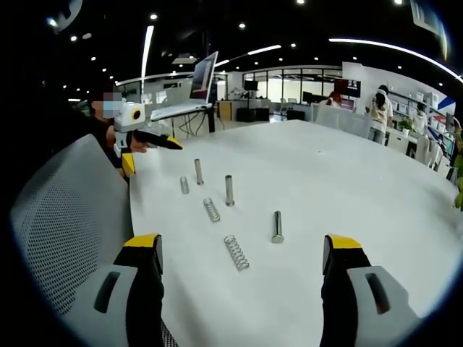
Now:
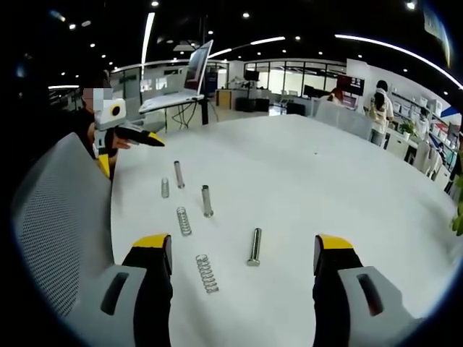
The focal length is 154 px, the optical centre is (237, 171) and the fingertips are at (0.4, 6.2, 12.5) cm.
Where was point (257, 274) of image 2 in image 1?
[281, 251]
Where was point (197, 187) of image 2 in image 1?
[216, 183]
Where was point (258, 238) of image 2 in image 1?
[279, 219]
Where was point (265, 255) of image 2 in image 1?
[287, 233]
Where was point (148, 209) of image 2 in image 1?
[170, 204]
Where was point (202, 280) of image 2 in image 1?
[232, 260]
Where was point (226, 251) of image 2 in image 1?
[252, 232]
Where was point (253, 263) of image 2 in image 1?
[278, 239]
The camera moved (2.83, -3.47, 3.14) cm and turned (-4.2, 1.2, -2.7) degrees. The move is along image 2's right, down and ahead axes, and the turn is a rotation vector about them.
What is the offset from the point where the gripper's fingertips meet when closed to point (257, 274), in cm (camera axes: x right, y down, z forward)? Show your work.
Same point in image 1: (281, 251)
Lens distortion: too large to triangulate
Depth by eye: about 16.4 cm
Right of the camera: about 2.6 cm
Down from the camera: about 13.2 cm
Offset = (right, down, depth) - fingertips = (2.6, 13.2, 16.4) - (0.4, 6.2, 12.5) = (2.2, 7.0, 3.9) cm
Would the fingertips close on that exact spot? no
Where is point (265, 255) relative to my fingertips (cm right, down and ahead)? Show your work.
Same point in image 1: (287, 233)
Lens distortion: too large to triangulate
Depth by eye: about 18.9 cm
Right of the camera: about 4.0 cm
Down from the camera: about 11.7 cm
Offset = (right, down, depth) - fingertips = (4.0, 11.7, 18.9) - (0.4, 6.2, 12.5) = (3.6, 5.5, 6.4) cm
Would the fingertips close on that exact spot? no
